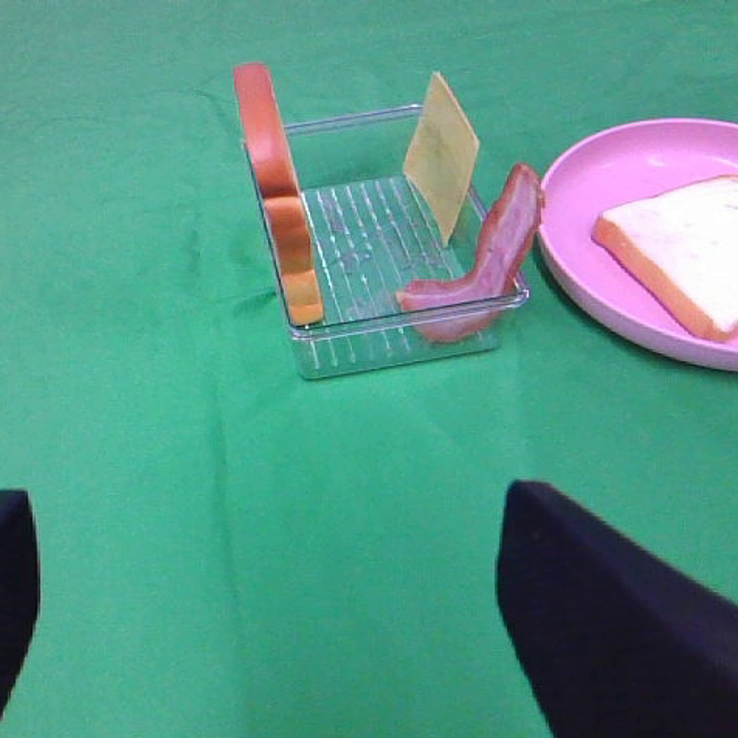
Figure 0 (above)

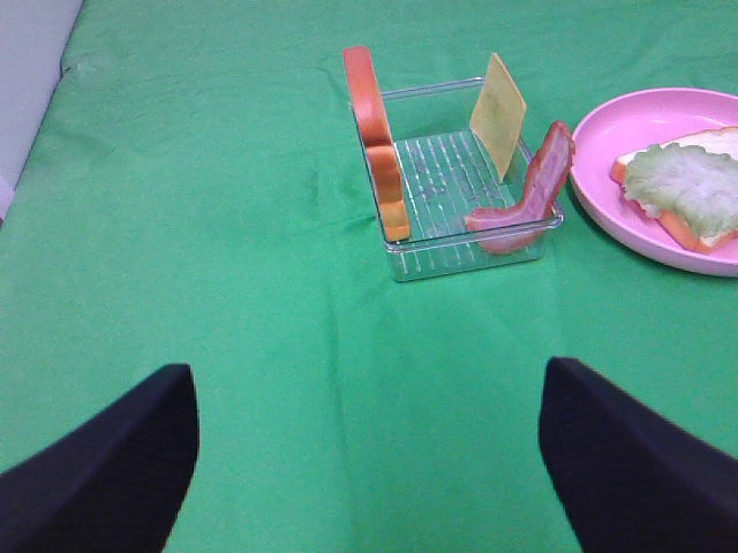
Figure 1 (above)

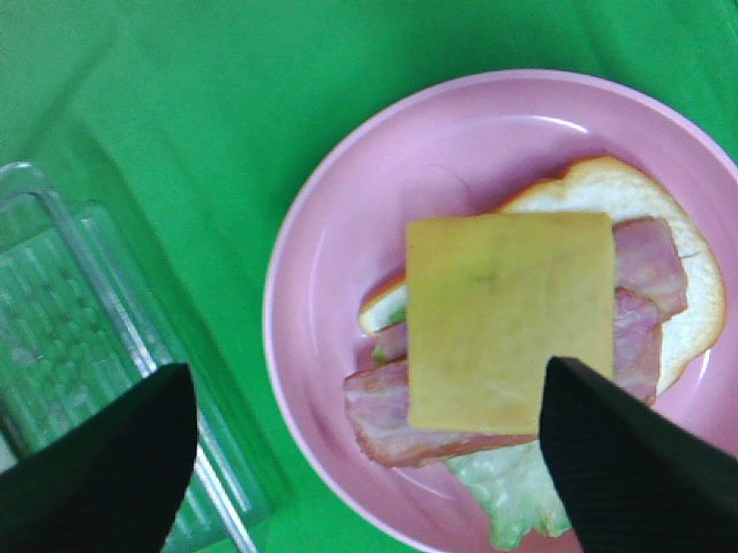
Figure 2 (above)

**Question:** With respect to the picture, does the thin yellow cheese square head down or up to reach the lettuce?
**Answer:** down

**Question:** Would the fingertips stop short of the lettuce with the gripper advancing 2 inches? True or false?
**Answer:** true

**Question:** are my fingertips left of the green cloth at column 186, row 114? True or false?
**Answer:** false

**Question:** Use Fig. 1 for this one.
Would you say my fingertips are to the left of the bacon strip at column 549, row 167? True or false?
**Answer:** true

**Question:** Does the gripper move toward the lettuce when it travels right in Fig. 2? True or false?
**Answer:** true

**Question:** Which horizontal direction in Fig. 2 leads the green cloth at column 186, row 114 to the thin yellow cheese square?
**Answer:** right

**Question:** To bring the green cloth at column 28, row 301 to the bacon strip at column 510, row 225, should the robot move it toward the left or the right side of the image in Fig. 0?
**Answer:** right

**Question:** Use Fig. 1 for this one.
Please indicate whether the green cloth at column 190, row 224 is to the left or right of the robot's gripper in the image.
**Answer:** left

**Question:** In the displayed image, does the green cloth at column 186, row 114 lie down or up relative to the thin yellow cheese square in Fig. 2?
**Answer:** up

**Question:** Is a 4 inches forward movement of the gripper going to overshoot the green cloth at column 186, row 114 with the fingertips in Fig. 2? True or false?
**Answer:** false

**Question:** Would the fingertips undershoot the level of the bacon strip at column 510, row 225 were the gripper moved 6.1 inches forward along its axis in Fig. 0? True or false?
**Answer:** true

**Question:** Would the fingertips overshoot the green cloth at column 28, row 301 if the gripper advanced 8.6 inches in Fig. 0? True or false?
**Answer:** false

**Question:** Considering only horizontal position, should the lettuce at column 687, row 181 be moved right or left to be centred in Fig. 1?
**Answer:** left

